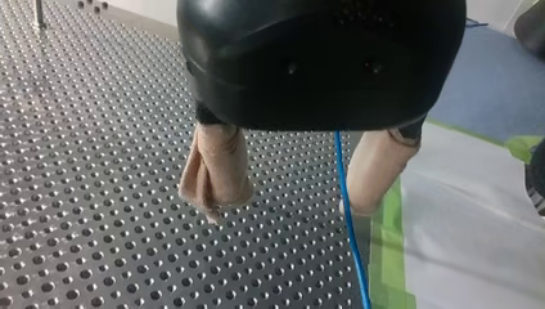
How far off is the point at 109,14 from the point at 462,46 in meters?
0.83

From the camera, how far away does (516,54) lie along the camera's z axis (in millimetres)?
1046

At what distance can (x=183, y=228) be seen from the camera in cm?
38.7

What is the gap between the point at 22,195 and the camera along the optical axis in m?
0.36

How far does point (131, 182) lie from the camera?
1.361ft

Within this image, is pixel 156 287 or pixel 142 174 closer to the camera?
pixel 156 287

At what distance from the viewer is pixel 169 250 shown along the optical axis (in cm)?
36.3

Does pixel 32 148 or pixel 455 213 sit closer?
pixel 32 148

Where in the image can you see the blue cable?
(347, 213)

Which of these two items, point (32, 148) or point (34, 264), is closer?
point (34, 264)

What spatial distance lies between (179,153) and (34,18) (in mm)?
376

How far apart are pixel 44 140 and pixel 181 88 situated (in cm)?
21.4

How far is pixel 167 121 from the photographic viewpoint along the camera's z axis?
0.52 metres

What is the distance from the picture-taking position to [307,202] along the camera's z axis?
46.7 centimetres

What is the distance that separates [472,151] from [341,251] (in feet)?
1.37

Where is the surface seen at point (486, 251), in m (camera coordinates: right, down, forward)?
(0.268, 0.109, 0.501)

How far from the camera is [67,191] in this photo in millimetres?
386

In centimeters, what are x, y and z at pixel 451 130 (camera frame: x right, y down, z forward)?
(33.4, -6.9, 74.9)
